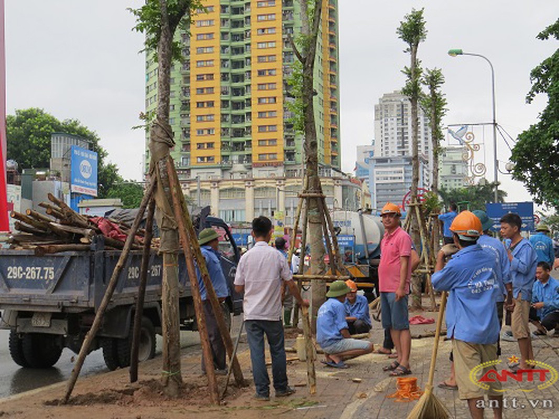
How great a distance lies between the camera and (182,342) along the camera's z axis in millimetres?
13000

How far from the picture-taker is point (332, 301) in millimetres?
8914

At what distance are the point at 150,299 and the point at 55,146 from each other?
158ft

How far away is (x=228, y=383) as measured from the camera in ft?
24.8

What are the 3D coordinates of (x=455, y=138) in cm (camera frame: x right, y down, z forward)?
(1753, -709, 6831)

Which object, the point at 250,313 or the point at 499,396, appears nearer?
the point at 499,396

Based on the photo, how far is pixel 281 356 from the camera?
23.0ft

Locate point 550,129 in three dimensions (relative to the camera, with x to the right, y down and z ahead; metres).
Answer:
(8.36, -2.48, 21.09)

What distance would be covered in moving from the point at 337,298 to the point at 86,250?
347 centimetres

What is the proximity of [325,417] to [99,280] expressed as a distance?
4.20m

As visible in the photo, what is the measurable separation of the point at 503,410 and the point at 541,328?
551 centimetres

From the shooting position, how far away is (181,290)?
11.3m

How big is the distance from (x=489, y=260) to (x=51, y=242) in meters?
6.39

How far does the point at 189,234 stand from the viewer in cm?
739

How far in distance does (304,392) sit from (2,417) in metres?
3.03

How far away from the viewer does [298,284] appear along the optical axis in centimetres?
1160

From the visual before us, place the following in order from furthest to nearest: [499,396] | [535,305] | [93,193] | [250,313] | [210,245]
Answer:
[93,193], [535,305], [210,245], [250,313], [499,396]

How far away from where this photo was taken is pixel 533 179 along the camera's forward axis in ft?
77.4

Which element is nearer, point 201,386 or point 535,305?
point 201,386

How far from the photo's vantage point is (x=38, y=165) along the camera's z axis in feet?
198

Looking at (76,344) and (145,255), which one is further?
(76,344)

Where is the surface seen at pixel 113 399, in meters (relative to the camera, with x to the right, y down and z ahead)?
(-1.76, 2.02, 7.27)

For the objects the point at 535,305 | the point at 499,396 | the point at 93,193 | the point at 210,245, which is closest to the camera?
the point at 499,396
